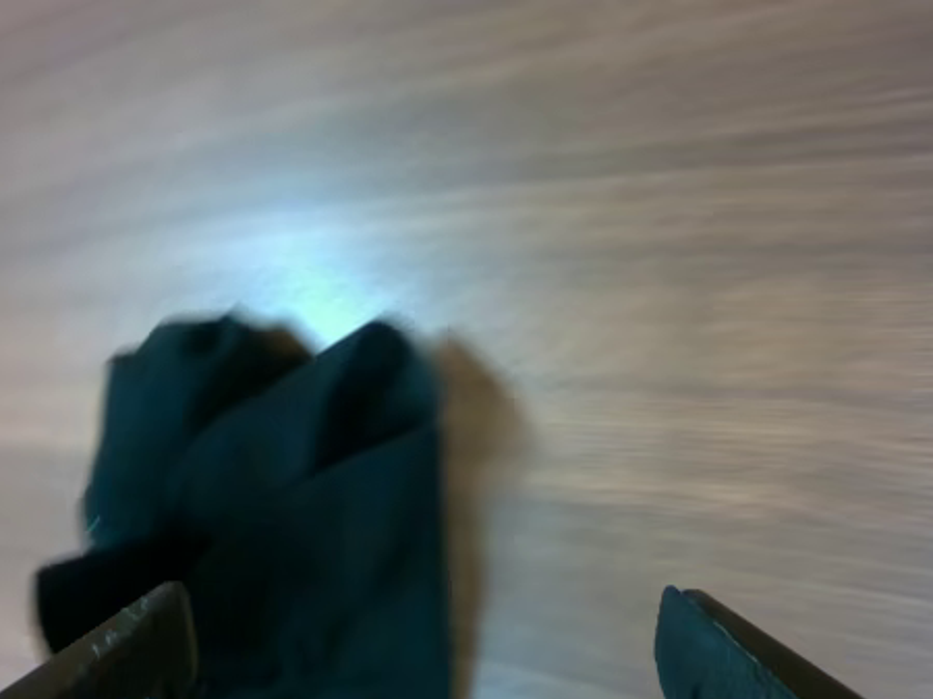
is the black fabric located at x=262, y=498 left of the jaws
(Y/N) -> Y.
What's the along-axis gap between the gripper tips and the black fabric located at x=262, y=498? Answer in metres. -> 0.190 m.
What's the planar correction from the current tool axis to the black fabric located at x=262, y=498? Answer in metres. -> Left: 0.085 m, then down: 0.114 m.
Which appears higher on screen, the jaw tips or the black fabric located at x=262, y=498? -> The black fabric located at x=262, y=498.
